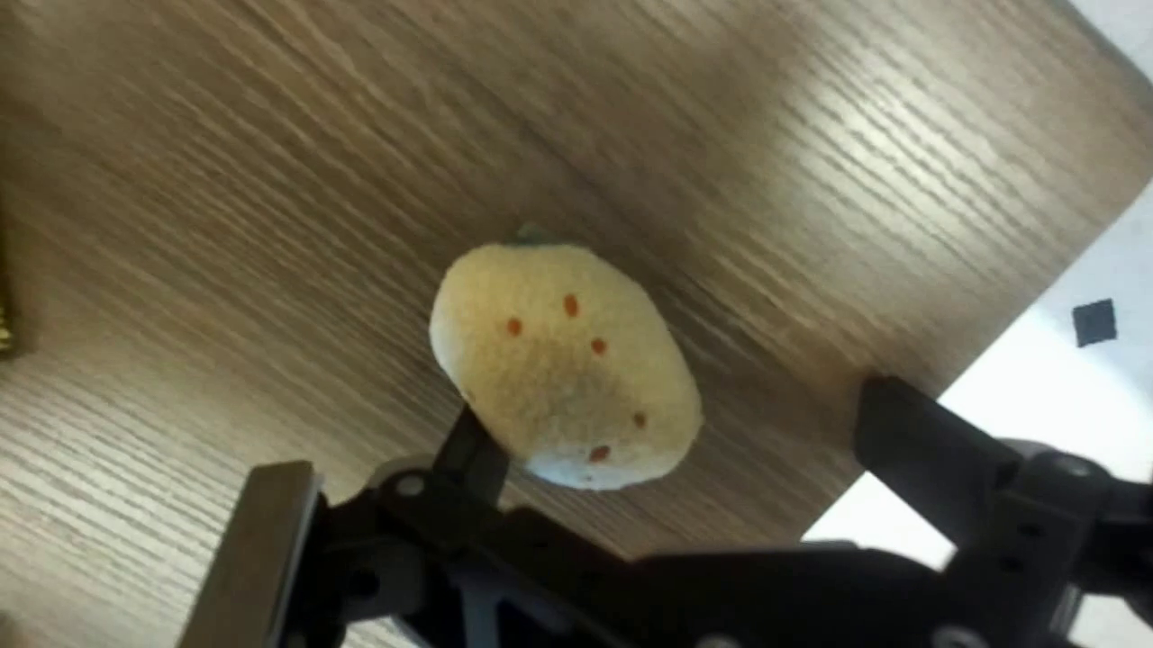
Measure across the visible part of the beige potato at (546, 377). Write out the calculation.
Actual span: about 4.2 cm
Opposite edges: (482, 423), (653, 302)
Span in the image = sqrt((653 - 482)^2 + (423 - 302)^2) = 209 px
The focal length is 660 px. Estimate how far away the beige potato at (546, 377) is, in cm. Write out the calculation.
Depth = focal length * actual span / span in the image = 660 * 4.2 / 209 = 13.3 cm
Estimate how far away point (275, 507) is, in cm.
10.0
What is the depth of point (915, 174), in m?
0.142
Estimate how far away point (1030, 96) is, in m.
0.139
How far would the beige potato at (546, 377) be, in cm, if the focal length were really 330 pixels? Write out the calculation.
Depth = focal length * actual span / span in the image = 330 * 4.2 / 209 = 6.6 cm
